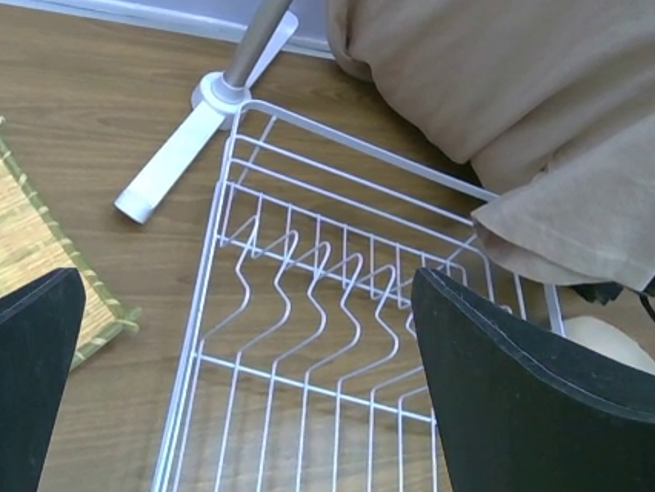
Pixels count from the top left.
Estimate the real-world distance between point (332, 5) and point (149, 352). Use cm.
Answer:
41.7
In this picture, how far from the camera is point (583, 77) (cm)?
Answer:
45.6
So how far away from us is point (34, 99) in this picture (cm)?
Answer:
52.0
